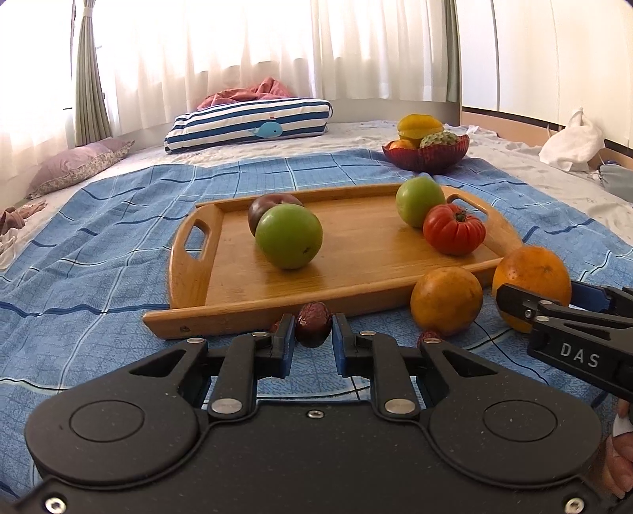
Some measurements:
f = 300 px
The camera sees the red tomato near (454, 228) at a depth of 26 cm.
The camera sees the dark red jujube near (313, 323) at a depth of 13 cm.
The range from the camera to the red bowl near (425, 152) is 58 cm.
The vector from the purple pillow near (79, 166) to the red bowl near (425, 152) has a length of 132 cm.
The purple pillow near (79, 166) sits 94 cm from the camera.
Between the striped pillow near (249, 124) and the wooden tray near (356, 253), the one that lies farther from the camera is the striped pillow.
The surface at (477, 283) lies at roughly 18 cm from the camera.
